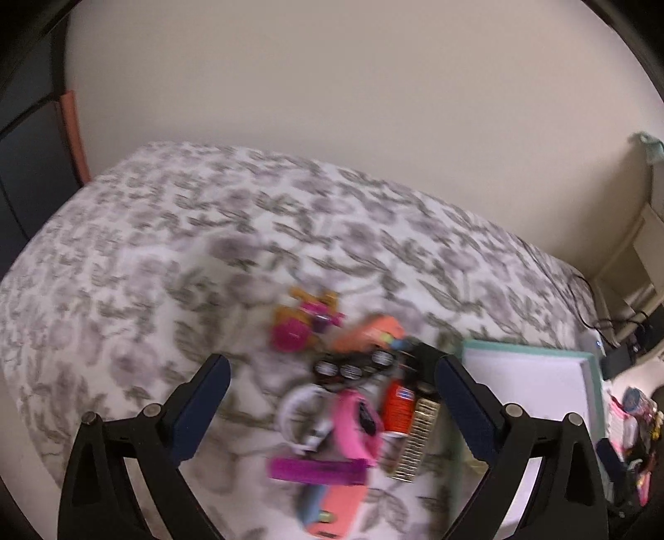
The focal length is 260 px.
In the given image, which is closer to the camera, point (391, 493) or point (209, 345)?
point (391, 493)

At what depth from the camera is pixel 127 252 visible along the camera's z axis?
279mm

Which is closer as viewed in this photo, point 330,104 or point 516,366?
point 516,366

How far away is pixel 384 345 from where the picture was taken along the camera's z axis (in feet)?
0.743

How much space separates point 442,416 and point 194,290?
29.1cm

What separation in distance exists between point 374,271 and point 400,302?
4.9cm

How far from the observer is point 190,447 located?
64 mm

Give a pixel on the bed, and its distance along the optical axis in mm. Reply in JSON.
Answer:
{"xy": [145, 257], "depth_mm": 277}

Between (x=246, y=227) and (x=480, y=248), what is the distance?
36.1cm

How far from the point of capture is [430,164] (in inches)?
16.13

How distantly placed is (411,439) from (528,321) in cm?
25.3

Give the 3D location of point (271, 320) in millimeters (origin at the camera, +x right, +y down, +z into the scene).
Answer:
(-59, 35, 249)

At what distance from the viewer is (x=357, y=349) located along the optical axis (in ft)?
0.725

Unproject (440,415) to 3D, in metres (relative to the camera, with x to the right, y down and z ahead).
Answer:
(0.105, 0.124, 0.205)

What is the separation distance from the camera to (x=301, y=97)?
397mm

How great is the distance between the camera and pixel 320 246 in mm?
318

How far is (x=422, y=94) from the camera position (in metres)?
0.326

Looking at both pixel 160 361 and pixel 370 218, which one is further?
pixel 370 218
